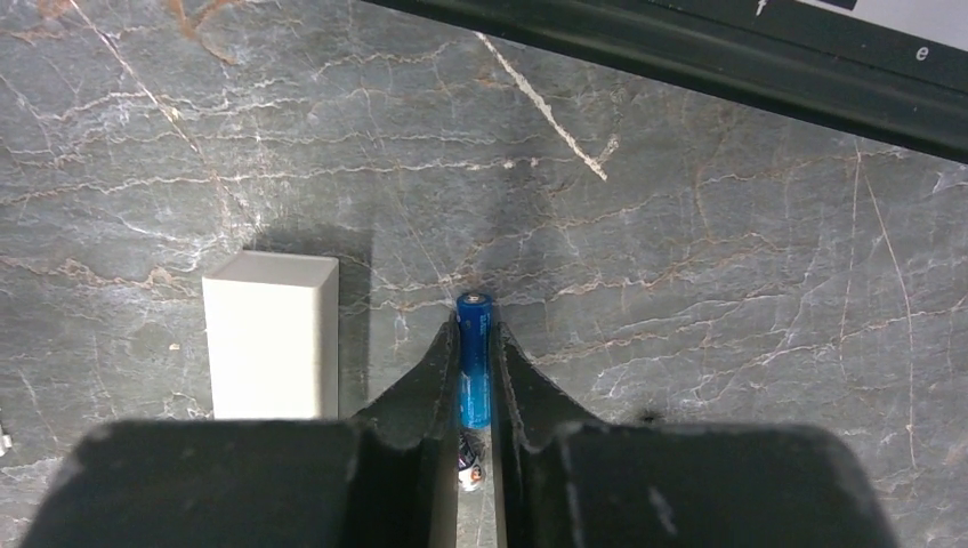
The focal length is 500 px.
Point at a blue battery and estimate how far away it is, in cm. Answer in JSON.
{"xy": [475, 303], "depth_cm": 14.2}
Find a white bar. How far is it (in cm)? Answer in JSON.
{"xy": [271, 290], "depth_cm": 11.9}
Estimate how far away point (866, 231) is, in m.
0.150
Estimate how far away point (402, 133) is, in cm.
13.3
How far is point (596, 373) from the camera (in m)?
0.162
